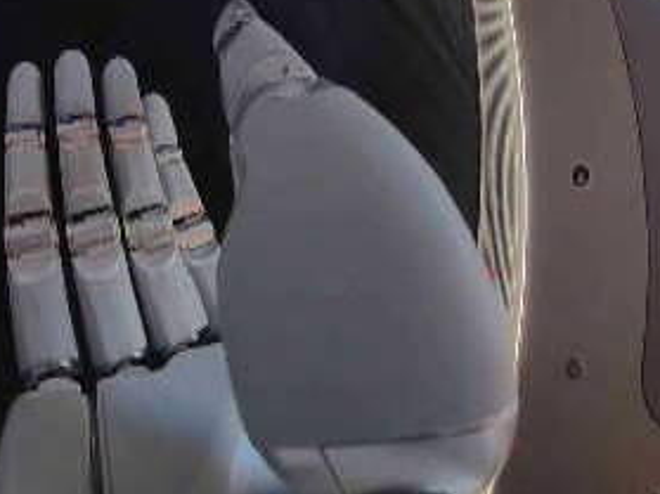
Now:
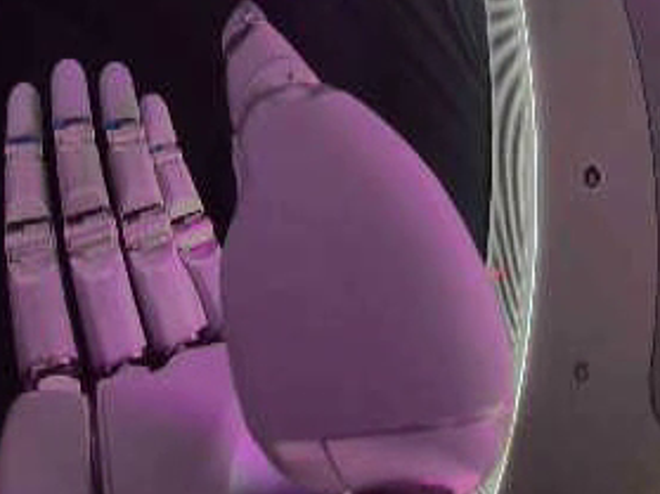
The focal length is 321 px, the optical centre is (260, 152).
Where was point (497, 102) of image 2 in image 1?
[485, 102]
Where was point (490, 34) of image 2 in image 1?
[479, 35]
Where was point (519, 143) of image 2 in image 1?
[507, 141]
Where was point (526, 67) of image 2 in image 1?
[514, 67]
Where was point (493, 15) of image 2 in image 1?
[481, 16]
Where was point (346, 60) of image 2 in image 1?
[334, 61]
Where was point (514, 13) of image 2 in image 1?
[502, 14]
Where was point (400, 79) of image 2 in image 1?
[389, 80]
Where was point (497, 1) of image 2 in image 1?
[486, 2]
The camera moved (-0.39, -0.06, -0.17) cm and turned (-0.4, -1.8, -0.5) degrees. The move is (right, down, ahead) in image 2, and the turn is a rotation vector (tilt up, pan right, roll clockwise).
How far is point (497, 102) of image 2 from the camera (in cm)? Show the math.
Match in image 1: (485, 102)
Lens distortion: too large to triangulate
Depth by eye ≈ 151.2 cm
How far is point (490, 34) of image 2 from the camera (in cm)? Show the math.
Match in image 1: (479, 35)
Lens distortion: too large to triangulate
Depth by eye ≈ 158.1 cm
